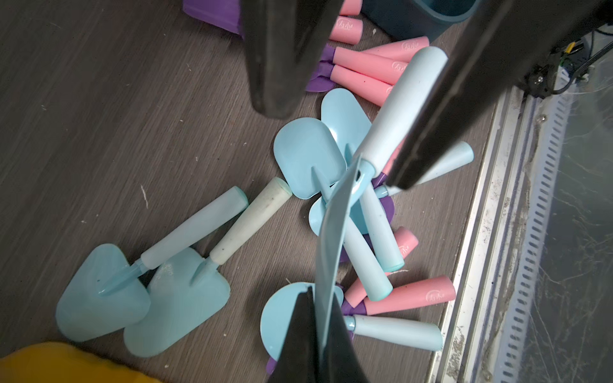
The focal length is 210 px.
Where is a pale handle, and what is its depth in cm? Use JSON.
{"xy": [275, 194], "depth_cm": 20.8}
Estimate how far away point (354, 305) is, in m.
0.231
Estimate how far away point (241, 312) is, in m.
0.227
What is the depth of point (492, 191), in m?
0.304
